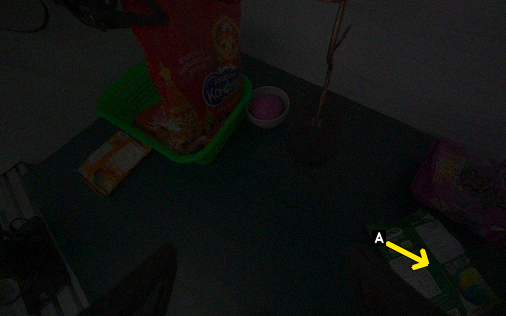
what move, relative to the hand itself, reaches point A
29.2 cm right, then 20.7 cm down, then 13.6 cm forward
